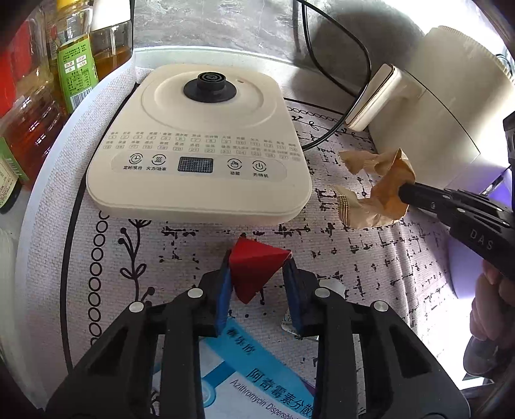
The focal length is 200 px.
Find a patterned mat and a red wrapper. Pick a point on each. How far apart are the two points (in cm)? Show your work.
Patterned mat: at (370, 274), depth ≈ 15.2 cm
Red wrapper: at (255, 271), depth ≈ 10.7 cm
Offset in the image plane ≈ 10.7 cm
Depth offset = 15.2 - 10.7 = 4.5 cm
Straight-line distance = √(offset in the image plane² + depth offset²) = √(10.7² + 4.5²) = 11.6 cm
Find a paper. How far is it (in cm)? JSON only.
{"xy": [383, 190], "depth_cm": 15.4}
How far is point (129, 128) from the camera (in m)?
0.13
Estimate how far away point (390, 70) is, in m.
0.15
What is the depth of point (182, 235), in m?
0.13
